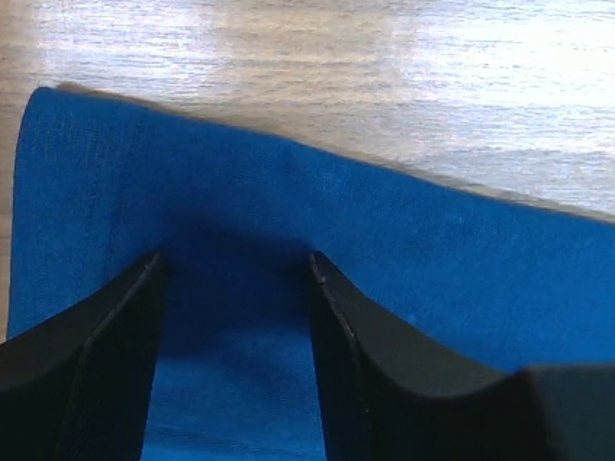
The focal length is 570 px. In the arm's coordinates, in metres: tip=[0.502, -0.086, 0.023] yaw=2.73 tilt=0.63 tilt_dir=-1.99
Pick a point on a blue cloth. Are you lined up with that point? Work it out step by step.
Blue cloth: pixel (518, 286)
Where the gripper would land if it went straight down: (232, 261)
Error right in the image ≈ 0.077 m
Error up in the image ≈ -0.007 m
Image right, in the arm's axes = (cos(yaw), sin(yaw)) = (cos(2.73), sin(2.73)) = (-0.916, 0.400)
Image up, in the arm's axes = (-sin(yaw), cos(yaw)) = (-0.400, -0.916)
Move = error right × image right + error up × image up = 0.077 × (-0.916, 0.400) + (-0.007) × (-0.400, -0.916) = (-0.068, 0.037) m
Goal = tip + move = (0.502, -0.086) + (-0.068, 0.037) = (0.434, -0.049) m
Distance to move = √((-0.068)² + 0.037²) = 0.077 m
Lined up (within 0.02 m)? 0.077 ≥ 0.02, so no
